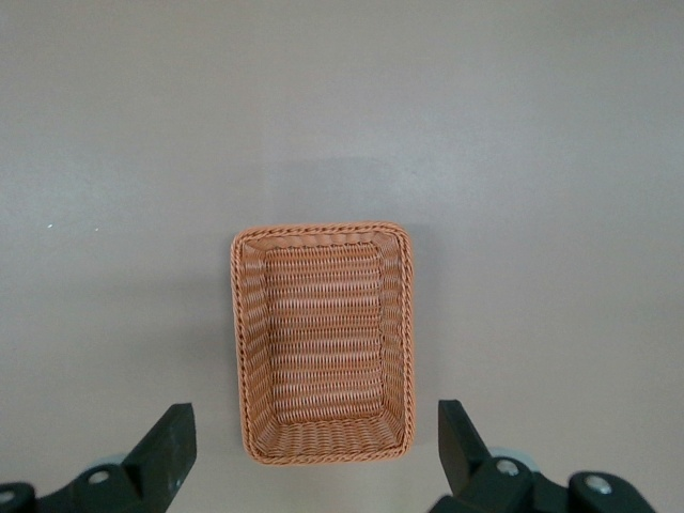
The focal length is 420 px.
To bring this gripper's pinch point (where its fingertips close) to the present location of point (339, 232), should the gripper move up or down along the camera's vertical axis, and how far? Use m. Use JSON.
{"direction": "up", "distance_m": 0.095}

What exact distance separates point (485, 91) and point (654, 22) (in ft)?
0.846

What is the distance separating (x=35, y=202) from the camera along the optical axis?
0.600m

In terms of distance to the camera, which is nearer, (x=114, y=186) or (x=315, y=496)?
(x=114, y=186)

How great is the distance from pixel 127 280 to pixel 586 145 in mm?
709

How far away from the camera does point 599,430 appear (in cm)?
65.1

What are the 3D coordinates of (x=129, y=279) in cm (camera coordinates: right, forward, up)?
(-32.0, 61.4, -3.2)

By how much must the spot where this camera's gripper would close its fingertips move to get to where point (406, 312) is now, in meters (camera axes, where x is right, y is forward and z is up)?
(0.096, 0.404, -0.015)

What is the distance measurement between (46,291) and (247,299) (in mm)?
314

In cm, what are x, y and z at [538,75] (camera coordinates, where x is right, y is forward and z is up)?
(28.0, 59.4, 26.5)

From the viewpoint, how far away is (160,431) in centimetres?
12.7

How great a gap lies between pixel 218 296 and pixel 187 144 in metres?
0.226

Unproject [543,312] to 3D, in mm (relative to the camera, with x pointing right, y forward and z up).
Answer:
(305, 630, -83)

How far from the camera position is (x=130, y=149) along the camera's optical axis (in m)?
0.595

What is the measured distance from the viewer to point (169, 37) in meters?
0.580

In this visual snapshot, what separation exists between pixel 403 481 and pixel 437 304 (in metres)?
0.290

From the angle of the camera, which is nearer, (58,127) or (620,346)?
(58,127)

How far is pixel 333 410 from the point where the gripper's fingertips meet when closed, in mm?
505

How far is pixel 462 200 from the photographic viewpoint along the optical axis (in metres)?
0.611

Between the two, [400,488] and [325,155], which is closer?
[325,155]

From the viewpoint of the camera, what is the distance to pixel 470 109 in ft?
1.960

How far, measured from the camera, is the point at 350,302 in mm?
620

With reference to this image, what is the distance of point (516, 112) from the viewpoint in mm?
599

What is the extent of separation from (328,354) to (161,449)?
515 millimetres

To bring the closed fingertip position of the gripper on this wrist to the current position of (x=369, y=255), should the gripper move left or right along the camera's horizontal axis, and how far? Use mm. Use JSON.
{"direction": "right", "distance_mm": 47}
